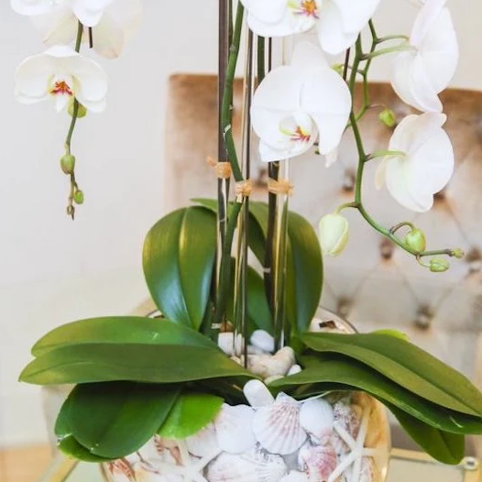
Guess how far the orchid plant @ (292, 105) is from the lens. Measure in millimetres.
I'd say 1078 mm.
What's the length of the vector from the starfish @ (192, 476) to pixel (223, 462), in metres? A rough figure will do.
Roughly 0.03 m.
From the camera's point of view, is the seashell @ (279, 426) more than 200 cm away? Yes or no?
no
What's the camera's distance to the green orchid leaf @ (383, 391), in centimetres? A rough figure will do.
The depth is 115 cm.
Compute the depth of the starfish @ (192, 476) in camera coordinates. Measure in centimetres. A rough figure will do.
Somewhere near 118 cm.
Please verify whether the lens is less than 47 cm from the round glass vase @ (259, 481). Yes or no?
no
